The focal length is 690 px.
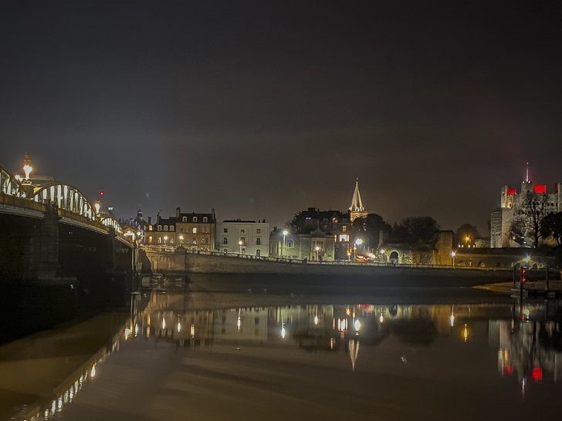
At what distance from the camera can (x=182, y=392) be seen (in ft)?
61.0

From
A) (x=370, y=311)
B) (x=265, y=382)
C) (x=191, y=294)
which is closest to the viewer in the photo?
(x=265, y=382)

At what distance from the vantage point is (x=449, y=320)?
4358 cm

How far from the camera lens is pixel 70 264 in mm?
67076

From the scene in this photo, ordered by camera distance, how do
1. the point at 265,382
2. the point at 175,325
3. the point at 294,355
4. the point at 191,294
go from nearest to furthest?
the point at 265,382 < the point at 294,355 < the point at 175,325 < the point at 191,294

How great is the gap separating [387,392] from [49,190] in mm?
37818

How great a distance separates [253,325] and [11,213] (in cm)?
1492

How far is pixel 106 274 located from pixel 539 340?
44.7 meters

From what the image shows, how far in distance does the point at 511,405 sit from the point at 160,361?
11697 millimetres

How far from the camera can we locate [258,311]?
152 feet

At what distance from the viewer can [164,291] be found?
69.1 m

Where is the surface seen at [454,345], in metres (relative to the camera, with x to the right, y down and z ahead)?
(7.48, 5.87, 30.73)

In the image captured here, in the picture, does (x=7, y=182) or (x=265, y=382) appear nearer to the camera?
(x=265, y=382)

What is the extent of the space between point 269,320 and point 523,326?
47.5 ft

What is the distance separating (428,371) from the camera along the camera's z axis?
76.8 ft

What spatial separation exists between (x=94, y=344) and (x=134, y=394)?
1091 cm

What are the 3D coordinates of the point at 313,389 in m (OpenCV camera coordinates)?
(0.91, 5.02, 19.42)

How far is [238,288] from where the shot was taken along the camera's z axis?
7798 centimetres

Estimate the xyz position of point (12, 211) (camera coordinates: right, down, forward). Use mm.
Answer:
(-14883, 57, 37216)

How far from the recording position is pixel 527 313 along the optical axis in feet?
168

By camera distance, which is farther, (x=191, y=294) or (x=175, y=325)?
(x=191, y=294)

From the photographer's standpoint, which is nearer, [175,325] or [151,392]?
[151,392]

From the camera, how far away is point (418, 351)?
2827 centimetres
